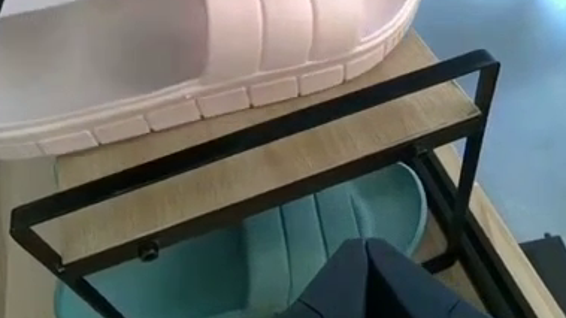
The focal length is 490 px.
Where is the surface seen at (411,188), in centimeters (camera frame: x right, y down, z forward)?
(9.2, 2.1, 34.0)

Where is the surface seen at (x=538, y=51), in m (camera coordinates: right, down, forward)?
(0.883, -0.372, 1.614)

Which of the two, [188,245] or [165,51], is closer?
[165,51]

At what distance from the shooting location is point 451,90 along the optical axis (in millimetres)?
217

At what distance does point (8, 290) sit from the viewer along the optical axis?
0.372 m

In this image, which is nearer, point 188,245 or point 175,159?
point 175,159

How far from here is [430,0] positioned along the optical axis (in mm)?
1873

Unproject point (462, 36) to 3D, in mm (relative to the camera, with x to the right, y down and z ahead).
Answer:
(651, -444, 1722)

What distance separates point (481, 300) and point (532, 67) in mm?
1501

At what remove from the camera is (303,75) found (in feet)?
0.701

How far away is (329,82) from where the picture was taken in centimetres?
21.9

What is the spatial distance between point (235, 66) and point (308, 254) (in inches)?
5.54

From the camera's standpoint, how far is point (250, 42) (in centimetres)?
19.8

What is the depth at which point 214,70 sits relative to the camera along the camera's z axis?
0.202 metres

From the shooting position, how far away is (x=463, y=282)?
0.318 m

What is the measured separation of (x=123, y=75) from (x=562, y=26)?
1.850 meters

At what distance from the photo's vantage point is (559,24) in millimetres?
1675

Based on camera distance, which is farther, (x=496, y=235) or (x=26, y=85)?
(x=496, y=235)

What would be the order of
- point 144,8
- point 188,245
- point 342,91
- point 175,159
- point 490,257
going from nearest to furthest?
point 175,159
point 342,91
point 144,8
point 490,257
point 188,245

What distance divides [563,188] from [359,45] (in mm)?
1310

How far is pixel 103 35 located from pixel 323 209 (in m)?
0.166

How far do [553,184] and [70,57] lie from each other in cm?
135.9

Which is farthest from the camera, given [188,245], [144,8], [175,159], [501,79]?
[501,79]
